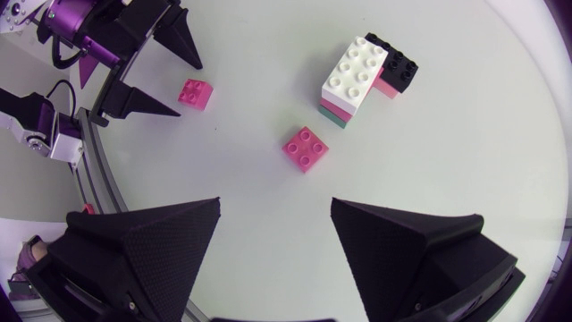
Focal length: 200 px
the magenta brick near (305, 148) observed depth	7.5 in
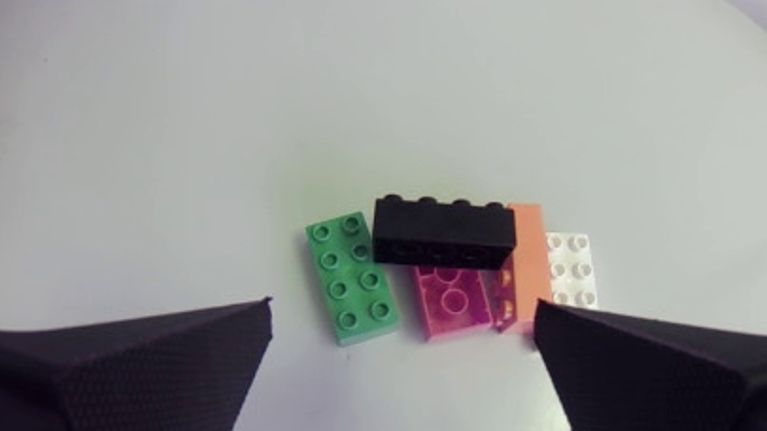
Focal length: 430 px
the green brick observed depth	7.9 in
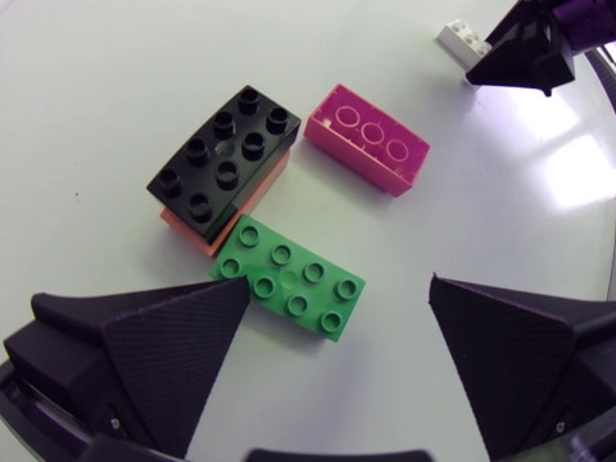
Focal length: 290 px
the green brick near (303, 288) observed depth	4.8 in
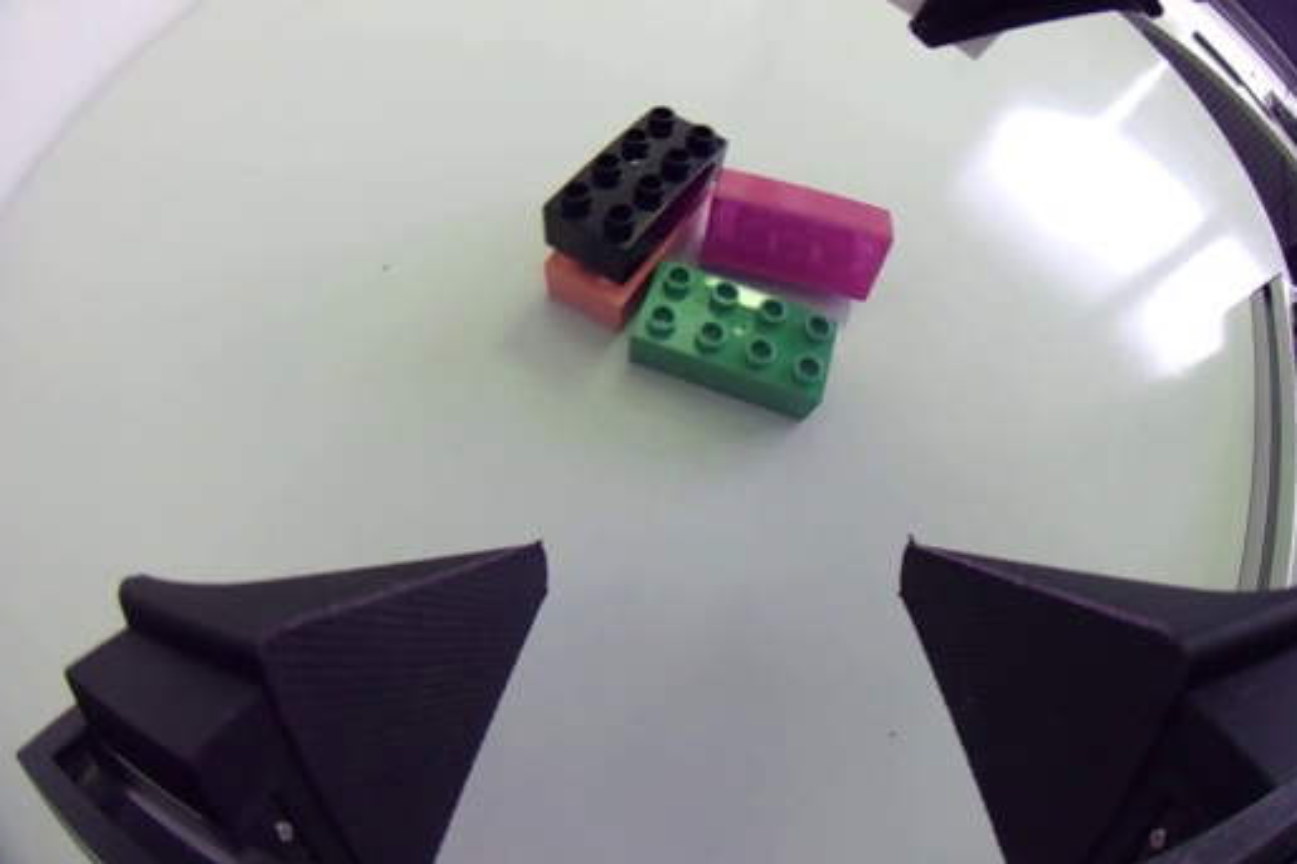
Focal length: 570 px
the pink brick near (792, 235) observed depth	7.5 in
